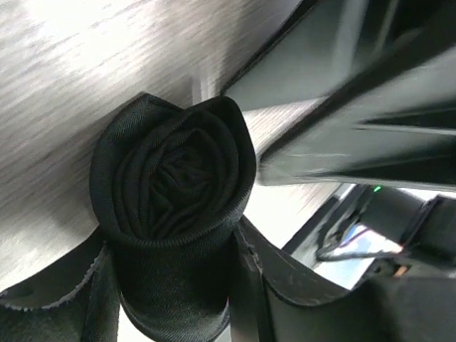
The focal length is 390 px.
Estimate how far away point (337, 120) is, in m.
0.124
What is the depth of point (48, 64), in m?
0.105
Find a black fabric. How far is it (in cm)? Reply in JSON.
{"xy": [172, 174], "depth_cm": 12.4}
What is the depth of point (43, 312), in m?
0.049
